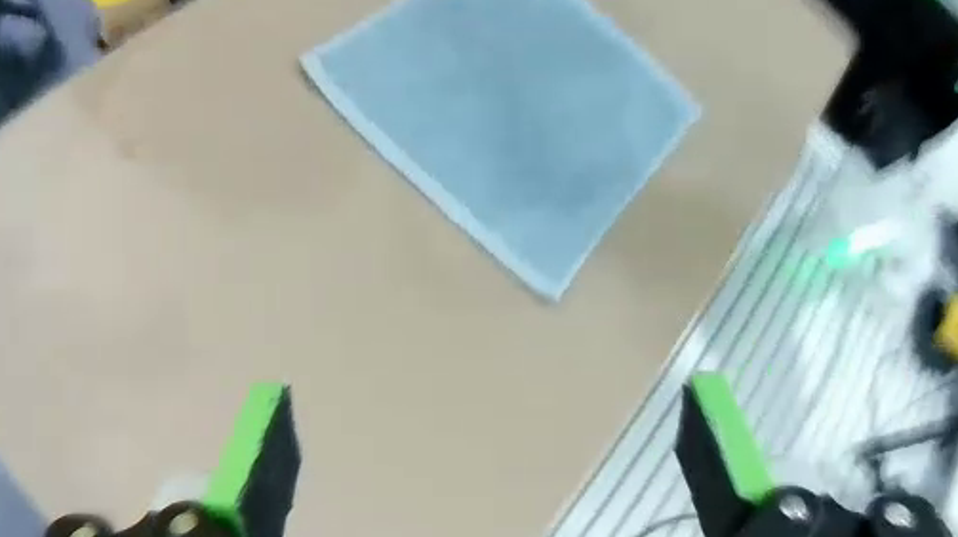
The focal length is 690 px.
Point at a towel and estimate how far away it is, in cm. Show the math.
Location: (503, 107)
Edge pixels: (397, 0), (625, 205)
Size in the image = sqrt((625 - 397)^2 + (205 - 0)^2) = 307 px
Physical size: about 32.8 cm
Distance = focal length * physical size / size in the image = 690 * 32.8 / 307 = 73.7 cm
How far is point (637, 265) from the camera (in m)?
0.682
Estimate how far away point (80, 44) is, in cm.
145.8
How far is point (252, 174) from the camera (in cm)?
58.9
